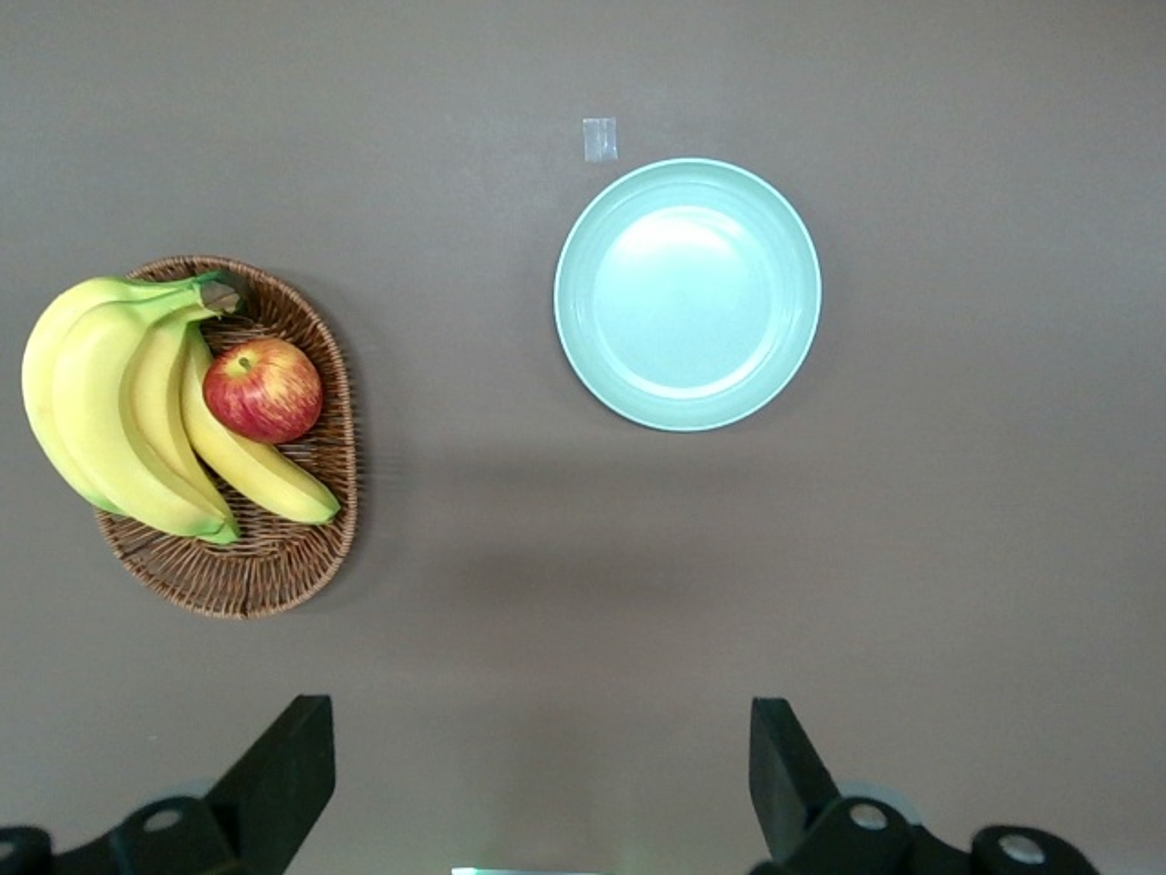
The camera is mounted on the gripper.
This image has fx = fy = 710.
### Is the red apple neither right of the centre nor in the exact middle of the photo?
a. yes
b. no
a.

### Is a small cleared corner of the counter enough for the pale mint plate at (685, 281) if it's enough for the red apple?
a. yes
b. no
b.

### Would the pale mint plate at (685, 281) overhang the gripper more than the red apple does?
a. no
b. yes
b.

